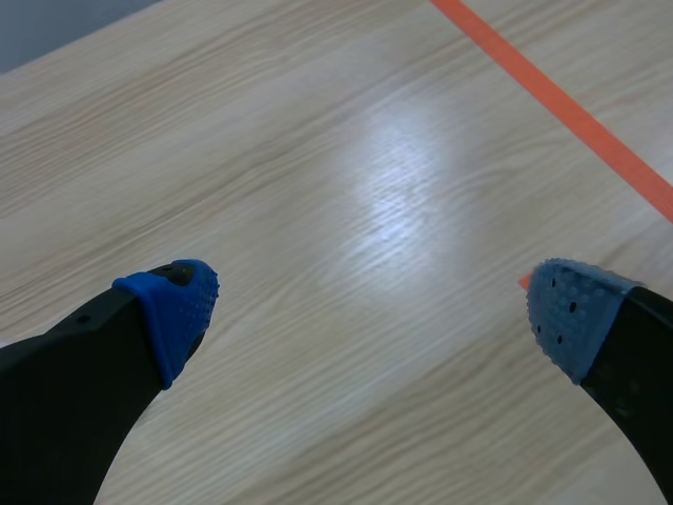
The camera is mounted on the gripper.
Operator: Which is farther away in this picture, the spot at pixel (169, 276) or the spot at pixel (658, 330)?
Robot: spot at pixel (169, 276)
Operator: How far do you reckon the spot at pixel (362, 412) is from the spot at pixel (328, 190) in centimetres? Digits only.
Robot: 14.1
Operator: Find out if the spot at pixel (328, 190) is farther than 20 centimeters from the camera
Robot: Yes.
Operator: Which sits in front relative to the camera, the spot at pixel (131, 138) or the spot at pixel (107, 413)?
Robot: spot at pixel (107, 413)
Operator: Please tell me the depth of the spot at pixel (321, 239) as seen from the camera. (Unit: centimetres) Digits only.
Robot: 26.5
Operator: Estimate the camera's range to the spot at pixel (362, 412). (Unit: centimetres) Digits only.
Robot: 22.4
